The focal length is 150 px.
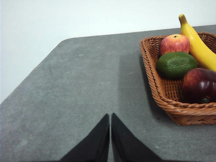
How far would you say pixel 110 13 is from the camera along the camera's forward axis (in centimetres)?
65.6

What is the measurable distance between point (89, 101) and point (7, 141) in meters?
0.154

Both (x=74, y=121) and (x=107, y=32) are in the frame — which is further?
(x=107, y=32)

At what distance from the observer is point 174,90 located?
30.3 centimetres

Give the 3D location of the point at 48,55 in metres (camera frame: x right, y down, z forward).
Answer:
(-0.231, -0.096, 0.575)

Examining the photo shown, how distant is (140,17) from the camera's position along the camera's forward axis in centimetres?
66.2

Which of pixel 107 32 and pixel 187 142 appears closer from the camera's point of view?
pixel 187 142

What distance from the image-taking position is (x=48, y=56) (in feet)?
1.845

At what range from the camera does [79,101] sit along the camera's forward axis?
322 millimetres

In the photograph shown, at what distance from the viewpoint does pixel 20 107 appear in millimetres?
328

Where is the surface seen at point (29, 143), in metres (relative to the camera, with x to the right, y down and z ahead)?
(-0.131, 0.100, 0.249)

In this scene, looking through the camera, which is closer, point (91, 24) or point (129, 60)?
point (129, 60)

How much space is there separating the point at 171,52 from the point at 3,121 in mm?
367

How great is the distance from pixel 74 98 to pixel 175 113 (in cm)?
20.8

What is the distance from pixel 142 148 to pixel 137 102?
22.9 centimetres

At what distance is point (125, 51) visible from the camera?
523mm

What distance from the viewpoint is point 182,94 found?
0.276 m

